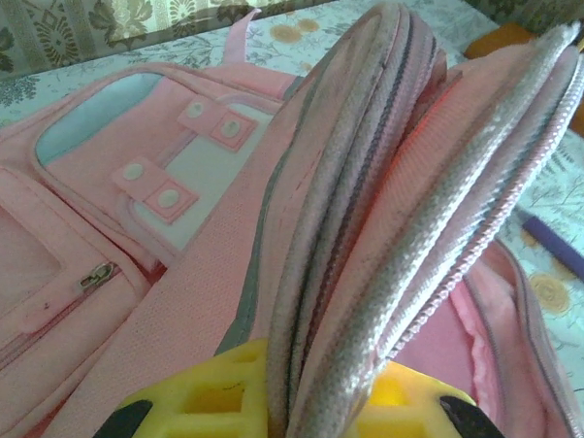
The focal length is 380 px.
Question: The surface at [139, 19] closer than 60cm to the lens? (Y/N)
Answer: Y.

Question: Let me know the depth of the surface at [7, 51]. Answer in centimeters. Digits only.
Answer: 36.1

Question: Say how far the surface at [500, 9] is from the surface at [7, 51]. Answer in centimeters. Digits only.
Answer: 71.6

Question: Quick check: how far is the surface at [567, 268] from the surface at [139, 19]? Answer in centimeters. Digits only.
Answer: 50.8

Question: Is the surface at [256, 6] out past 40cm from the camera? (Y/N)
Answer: Y.

